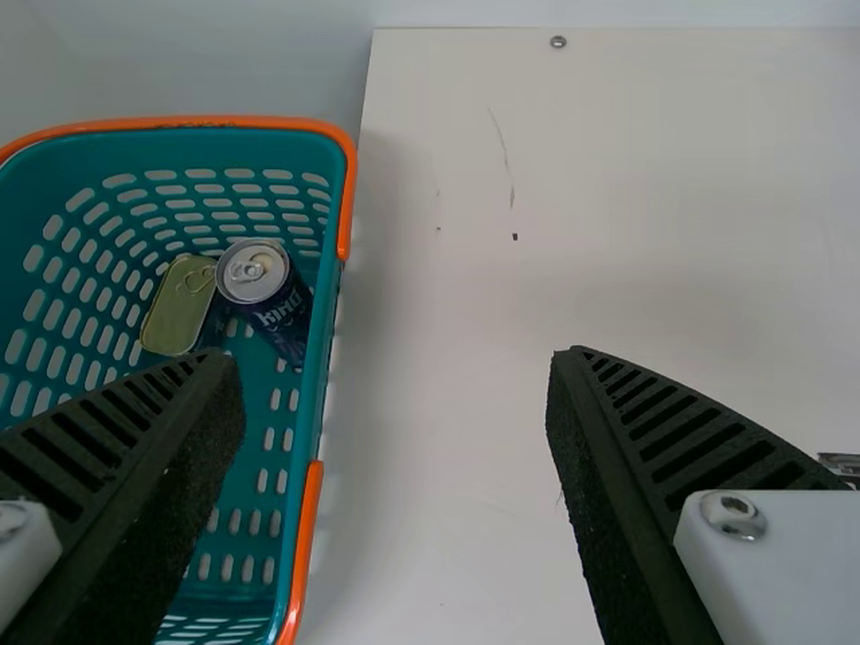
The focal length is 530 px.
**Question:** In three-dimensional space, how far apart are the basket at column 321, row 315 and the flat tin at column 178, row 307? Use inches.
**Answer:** 9.8 inches

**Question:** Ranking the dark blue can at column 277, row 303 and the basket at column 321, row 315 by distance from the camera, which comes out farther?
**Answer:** the dark blue can

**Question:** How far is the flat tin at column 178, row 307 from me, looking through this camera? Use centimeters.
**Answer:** 49.0 centimeters

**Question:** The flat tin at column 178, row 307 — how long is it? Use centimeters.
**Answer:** 10.1 centimeters

